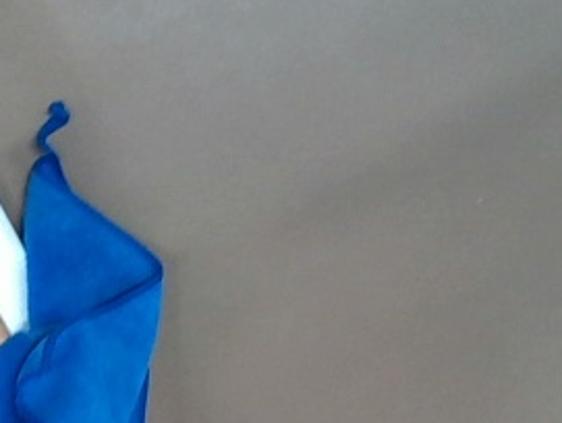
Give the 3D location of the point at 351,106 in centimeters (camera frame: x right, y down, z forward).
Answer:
(4.5, -6.9, 55.6)

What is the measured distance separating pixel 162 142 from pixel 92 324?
132 millimetres

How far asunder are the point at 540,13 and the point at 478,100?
75 millimetres

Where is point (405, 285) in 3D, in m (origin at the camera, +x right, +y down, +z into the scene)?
(0.086, 0.053, 0.580)

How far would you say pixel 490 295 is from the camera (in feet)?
1.979

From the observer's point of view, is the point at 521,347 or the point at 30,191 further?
the point at 521,347

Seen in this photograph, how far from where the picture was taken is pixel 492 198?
59.8cm

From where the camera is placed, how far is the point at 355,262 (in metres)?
0.566

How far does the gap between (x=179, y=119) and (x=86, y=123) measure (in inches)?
2.35

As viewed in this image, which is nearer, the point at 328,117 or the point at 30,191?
the point at 30,191

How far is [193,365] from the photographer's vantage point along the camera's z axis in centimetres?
53.2

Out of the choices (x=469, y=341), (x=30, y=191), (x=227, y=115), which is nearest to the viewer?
(x=30, y=191)

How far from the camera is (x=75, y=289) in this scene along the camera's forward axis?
0.490 meters

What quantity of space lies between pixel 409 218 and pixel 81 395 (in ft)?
0.904

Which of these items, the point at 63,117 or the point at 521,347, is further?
the point at 521,347

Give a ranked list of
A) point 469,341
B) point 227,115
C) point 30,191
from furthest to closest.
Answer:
1. point 469,341
2. point 227,115
3. point 30,191

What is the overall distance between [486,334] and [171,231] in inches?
9.76

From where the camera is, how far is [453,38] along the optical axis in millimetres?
578

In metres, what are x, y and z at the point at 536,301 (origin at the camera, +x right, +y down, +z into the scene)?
(0.185, 0.068, 0.617)

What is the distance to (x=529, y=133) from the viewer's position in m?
0.604

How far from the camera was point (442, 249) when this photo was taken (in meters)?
0.588

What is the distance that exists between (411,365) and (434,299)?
50 mm

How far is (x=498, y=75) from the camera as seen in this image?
0.592 metres
